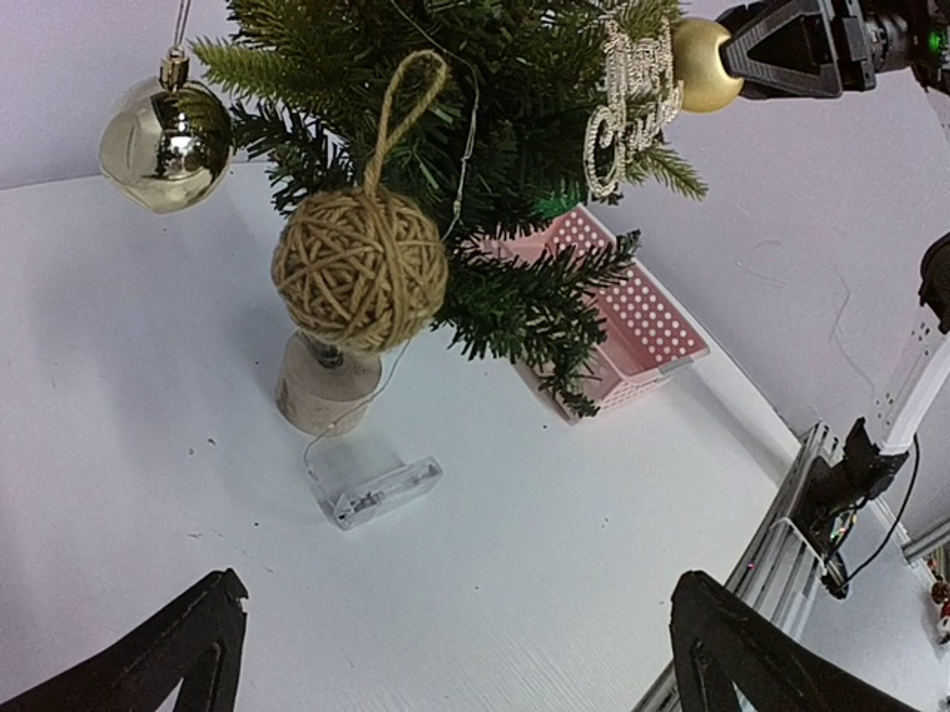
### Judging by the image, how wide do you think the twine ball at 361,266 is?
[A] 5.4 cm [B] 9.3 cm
[A]

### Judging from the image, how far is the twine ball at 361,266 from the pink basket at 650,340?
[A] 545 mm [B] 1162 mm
[A]

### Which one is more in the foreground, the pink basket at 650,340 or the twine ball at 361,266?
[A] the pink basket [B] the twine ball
[B]

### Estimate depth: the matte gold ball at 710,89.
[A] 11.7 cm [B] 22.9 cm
[B]

